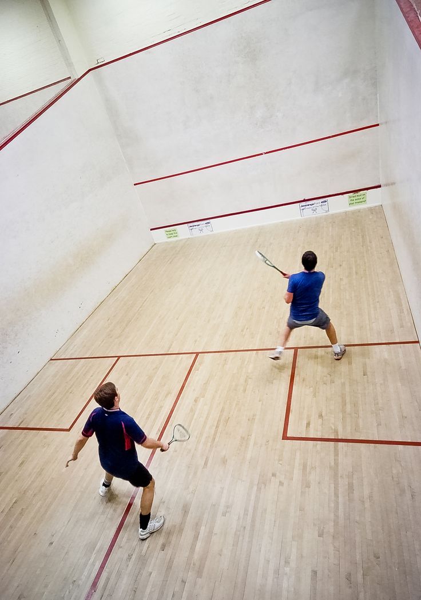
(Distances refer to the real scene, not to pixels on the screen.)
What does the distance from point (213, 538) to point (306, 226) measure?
449 centimetres

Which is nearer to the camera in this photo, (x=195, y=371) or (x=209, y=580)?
(x=209, y=580)

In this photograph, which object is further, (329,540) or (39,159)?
(39,159)

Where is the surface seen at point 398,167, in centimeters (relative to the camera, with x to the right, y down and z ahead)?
(176, -124, 361)

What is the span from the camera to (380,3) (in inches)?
159

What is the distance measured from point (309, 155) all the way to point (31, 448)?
16.5 feet

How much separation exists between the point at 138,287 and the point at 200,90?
2986 millimetres

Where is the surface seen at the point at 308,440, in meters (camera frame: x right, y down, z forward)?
(0.67, 0.96, 2.63)

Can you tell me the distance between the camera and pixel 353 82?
16.5 feet

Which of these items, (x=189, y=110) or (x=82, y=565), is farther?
(x=189, y=110)

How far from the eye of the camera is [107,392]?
2002 millimetres

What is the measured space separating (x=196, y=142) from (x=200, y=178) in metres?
0.54

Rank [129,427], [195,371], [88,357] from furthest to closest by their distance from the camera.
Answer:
1. [88,357]
2. [195,371]
3. [129,427]

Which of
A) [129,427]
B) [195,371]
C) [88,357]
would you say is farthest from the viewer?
[88,357]

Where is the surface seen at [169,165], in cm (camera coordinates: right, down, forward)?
(-66, -217, 622)

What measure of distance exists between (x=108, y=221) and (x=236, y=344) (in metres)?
3.17

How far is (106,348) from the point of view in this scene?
14.7 feet

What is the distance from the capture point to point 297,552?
80.5 inches

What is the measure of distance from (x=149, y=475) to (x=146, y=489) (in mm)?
91

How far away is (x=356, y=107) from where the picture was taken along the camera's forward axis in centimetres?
515

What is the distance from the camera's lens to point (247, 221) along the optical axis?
20.6 ft

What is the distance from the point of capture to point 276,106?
213 inches

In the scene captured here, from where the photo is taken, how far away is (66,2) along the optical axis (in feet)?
18.3
